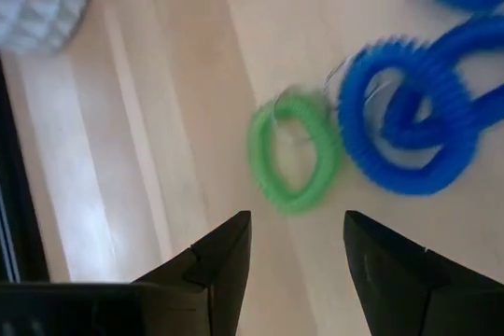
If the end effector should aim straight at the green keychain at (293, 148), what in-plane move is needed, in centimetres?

left 0.0 cm; up 1.5 cm

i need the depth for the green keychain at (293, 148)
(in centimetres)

14.9 cm

